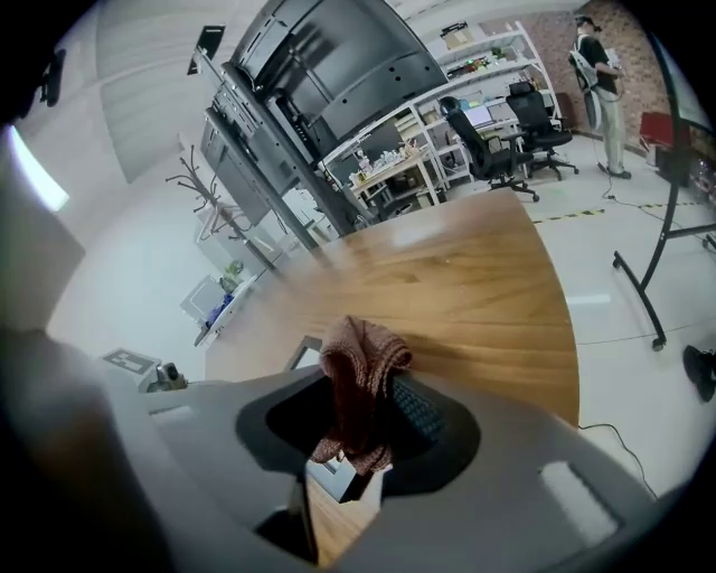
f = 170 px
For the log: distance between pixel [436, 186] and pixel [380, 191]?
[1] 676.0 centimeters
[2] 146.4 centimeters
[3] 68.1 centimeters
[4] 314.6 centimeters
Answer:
[2]
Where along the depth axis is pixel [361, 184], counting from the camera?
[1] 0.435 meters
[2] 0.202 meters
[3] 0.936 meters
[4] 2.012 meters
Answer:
[4]
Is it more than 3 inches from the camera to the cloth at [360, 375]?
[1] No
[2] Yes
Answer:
[2]
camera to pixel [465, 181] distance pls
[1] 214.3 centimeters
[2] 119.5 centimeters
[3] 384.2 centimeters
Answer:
[1]
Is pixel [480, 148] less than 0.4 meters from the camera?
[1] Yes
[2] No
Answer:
[2]
